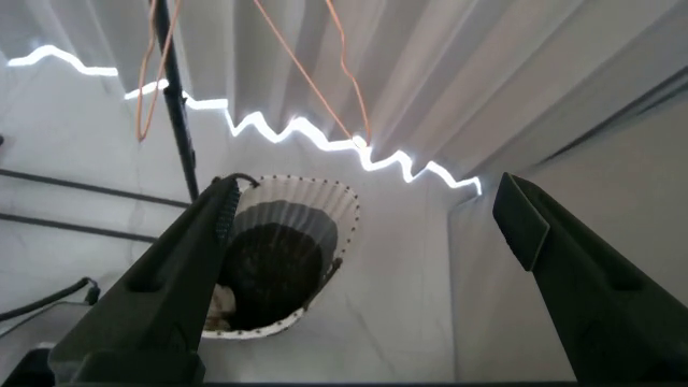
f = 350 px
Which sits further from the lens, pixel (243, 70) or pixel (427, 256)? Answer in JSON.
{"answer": "pixel (427, 256)"}

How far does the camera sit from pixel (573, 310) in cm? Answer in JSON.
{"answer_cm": 14.7}

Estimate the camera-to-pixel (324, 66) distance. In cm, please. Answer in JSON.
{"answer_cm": 117.2}

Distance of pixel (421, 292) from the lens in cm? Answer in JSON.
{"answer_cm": 137.3}

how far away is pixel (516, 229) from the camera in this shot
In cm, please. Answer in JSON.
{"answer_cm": 19.1}

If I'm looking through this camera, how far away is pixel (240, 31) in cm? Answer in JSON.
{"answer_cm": 105.8}

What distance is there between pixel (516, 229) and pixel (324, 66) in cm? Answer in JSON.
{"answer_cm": 108.9}

